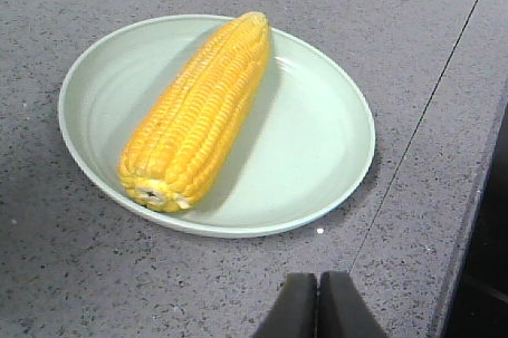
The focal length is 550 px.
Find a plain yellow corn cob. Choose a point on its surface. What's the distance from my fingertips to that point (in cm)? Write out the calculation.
Where the fingertips would meet: pixel (319, 315), depth ≈ 12.0 cm
Plain yellow corn cob: pixel (175, 153), depth ≈ 29.5 cm
Forward = object depth - fingertip depth = 29.5 - 12.0 = 17.5 cm
Right of the fingertips ≈ -7.7 cm
Down from the fingertips ≈ -4.3 cm
Straight-line distance = sqrt(forward^2 + right^2 + down^2) = sqrt(17.5^2 + (-7.7)^2 + (-4.3)^2) = 19.6 cm
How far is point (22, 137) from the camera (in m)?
0.316
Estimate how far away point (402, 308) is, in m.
0.304
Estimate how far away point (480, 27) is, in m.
0.534
